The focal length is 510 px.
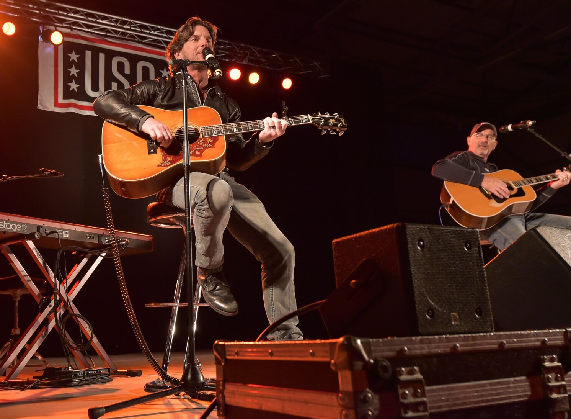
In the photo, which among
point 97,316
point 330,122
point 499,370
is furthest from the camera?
point 97,316

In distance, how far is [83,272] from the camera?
592 cm

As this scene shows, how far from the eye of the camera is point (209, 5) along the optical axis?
6996 millimetres

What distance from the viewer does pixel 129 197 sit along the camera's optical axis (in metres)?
2.58

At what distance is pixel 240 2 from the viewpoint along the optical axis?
273 inches

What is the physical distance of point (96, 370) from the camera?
127 inches

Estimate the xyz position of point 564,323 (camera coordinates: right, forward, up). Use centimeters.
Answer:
(73, 130, -30)

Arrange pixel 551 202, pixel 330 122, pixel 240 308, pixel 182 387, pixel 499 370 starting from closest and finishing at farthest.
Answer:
1. pixel 499 370
2. pixel 182 387
3. pixel 330 122
4. pixel 240 308
5. pixel 551 202

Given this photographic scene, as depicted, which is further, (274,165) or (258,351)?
(274,165)

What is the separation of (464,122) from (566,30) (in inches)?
143

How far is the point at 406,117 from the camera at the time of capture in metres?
10.5

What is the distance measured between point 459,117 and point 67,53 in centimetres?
812

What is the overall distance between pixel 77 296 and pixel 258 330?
2.52 metres

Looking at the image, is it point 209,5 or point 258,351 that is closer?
point 258,351

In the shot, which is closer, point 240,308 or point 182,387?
point 182,387

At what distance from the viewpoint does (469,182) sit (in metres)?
3.90

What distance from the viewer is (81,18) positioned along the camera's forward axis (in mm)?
5703

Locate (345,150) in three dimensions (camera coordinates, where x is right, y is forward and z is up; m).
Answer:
(0.90, 7.65, 0.88)

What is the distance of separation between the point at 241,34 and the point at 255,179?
2.08 meters

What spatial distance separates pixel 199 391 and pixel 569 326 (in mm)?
1466

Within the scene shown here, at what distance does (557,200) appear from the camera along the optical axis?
10078mm

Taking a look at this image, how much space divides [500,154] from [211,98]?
9.80 meters

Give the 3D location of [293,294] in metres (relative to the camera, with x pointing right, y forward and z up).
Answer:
(0.04, 2.39, -0.40)
